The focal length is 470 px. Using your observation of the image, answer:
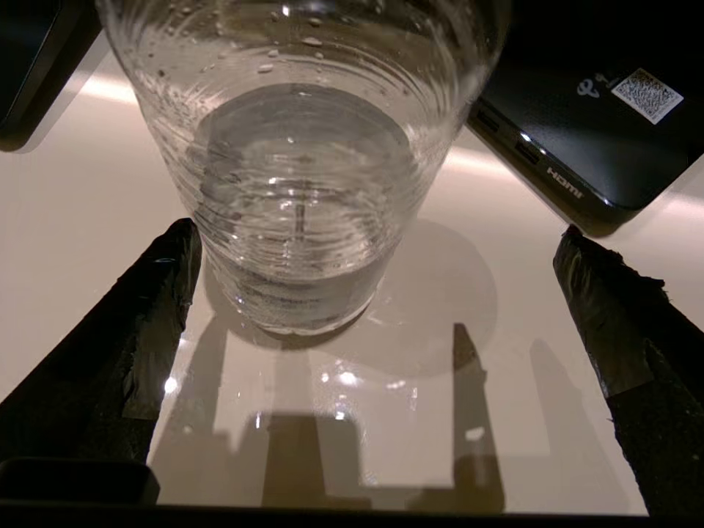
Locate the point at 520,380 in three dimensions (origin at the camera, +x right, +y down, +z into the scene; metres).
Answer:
(0.066, 0.046, 0.188)

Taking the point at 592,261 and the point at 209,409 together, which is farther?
the point at 209,409

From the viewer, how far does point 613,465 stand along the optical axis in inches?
7.09

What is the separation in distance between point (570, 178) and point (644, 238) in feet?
0.154

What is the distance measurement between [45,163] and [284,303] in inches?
5.59

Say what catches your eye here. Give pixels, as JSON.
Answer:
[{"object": "water bottle", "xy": [298, 147]}]

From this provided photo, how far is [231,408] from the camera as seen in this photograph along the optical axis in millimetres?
175

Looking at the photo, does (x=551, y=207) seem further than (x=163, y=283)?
Yes

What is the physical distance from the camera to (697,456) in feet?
0.238

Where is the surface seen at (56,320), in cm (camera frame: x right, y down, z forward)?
(-11.5, 2.2, 18.1)

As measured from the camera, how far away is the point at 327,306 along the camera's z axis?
152 mm

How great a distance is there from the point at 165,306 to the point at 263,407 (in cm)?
9.2

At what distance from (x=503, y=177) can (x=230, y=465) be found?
16.8 cm

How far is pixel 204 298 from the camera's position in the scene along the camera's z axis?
0.617 feet

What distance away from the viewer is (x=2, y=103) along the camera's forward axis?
0.202 meters

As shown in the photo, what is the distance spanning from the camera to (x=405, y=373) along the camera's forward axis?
0.608 feet

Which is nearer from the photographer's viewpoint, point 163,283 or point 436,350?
point 163,283

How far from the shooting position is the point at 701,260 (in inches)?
8.44
